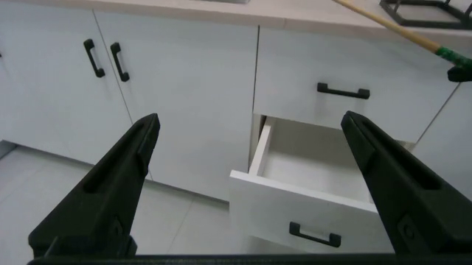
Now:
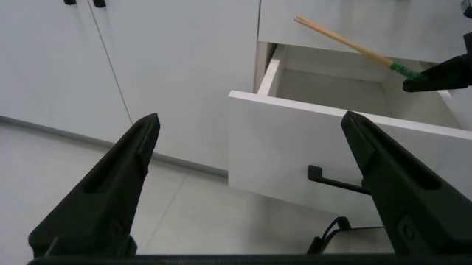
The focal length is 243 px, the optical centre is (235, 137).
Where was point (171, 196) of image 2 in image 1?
[179, 221]
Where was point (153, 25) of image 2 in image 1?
[168, 95]
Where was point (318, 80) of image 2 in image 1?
[305, 128]
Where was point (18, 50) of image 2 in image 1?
[51, 102]
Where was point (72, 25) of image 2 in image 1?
[100, 89]
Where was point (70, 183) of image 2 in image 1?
hidden
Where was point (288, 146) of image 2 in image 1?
[275, 210]
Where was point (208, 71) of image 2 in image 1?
[212, 130]
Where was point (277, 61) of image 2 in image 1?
[269, 127]
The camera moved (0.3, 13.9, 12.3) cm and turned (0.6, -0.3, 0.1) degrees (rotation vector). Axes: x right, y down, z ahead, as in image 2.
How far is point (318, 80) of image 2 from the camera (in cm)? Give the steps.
In image 1: (305, 128)
Lens distortion: small
With the camera's turn undone = (305, 128) rotated by (-0.6, 0.3, -0.1) degrees = (306, 130)
Parallax in y = 130 - 80 = 50 px
Pixels from centre = 130 - 137 = -7 px
Depth = (focal length * move down - pixels from centre * move ahead) / parallax = (243 * 13.9 - (-7) * 12.3) / 50 = (3377.7 - (-86.1)) / 50 = 3463.8 / 50 = 69.3 cm
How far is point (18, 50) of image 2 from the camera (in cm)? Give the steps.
In image 1: (51, 102)
Lens distortion: small
With the camera's turn undone = (51, 102) rotated by (-0.6, 0.3, -0.1) degrees = (53, 105)
Parallax in y = 105 - 50 = 55 px
Pixels from centre = 105 - 137 = -32 px
Depth = (focal length * move down - pixels from centre * move ahead) / parallax = (243 * 13.9 - (-32) * 12.3) / 55 = (3377.7 - (-393.6)) / 55 = 3771.3 / 55 = 68.6 cm
